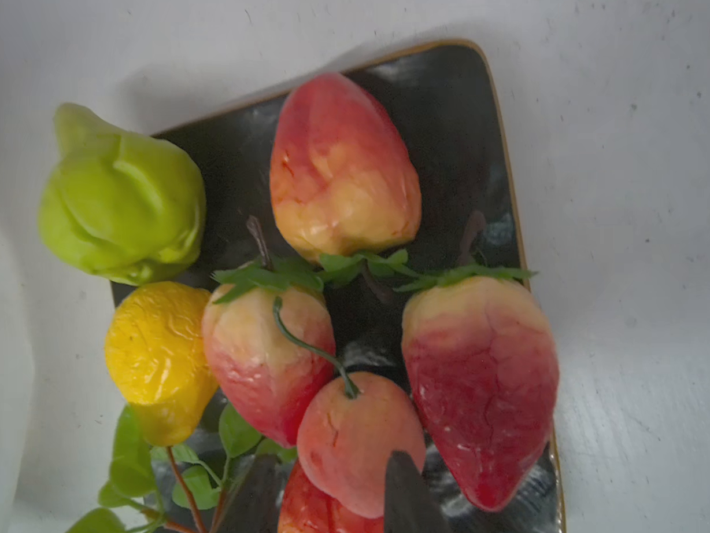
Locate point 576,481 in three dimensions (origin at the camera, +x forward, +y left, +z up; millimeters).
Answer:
(173, -84, -78)

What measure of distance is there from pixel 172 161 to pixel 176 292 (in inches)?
2.02

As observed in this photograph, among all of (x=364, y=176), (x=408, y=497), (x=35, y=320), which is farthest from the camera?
(x=35, y=320)

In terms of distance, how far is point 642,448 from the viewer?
0.169 metres

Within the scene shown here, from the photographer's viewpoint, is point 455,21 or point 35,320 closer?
point 455,21

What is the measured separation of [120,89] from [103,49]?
2.6 cm

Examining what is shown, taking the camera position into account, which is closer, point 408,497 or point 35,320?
point 408,497

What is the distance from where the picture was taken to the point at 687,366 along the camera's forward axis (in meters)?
0.164

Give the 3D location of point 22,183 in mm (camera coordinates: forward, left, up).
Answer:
(217, 215, 50)

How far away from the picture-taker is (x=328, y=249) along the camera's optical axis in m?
0.137

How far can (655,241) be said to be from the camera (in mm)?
163

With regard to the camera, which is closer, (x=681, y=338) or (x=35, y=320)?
(x=681, y=338)

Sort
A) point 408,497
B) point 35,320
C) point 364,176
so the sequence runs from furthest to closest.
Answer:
point 35,320 → point 364,176 → point 408,497

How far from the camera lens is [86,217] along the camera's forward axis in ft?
0.421

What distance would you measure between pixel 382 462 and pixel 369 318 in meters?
0.053

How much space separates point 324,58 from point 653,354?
172 mm

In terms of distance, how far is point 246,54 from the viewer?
184 millimetres

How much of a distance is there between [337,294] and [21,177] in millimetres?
226

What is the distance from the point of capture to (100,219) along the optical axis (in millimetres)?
130

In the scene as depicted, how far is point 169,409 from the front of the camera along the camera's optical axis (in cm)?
14.7

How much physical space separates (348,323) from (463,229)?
0.056 m

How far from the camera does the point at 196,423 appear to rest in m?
0.159

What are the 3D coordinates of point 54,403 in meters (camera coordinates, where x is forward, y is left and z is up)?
(0.223, 0.191, -0.082)
